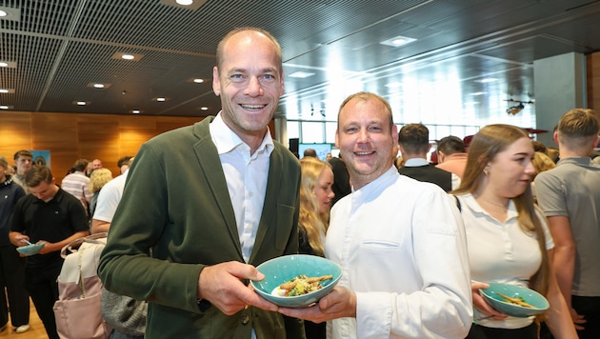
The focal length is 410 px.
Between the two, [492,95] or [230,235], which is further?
[492,95]

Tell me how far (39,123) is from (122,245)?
35.6ft

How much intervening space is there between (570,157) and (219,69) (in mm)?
2240

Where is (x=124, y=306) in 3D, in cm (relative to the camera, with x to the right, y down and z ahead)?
(-89, 69, 208)

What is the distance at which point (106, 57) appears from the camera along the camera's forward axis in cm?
544

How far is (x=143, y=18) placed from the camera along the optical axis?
4.10 m

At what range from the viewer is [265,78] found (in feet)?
4.20

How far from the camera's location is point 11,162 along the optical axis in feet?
31.9

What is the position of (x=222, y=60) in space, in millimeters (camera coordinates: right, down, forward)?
(-244, -342, 1285)

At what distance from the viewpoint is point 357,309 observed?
3.57 ft

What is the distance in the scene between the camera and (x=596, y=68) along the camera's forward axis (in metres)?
6.51

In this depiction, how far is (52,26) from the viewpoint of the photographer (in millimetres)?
4180

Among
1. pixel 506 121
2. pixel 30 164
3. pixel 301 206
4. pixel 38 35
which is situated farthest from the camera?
pixel 506 121

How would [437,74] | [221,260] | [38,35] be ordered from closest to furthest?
[221,260], [38,35], [437,74]

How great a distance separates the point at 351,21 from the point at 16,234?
394 cm

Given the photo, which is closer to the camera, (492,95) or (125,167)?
(125,167)

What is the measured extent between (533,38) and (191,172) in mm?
5863

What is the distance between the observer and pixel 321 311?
1.01 m

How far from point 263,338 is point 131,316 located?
3.76 ft

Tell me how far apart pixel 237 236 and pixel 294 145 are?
4709 mm

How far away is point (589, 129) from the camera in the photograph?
248 cm

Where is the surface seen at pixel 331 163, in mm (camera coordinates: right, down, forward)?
(385, -75, 4938)

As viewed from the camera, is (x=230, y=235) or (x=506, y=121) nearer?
(x=230, y=235)
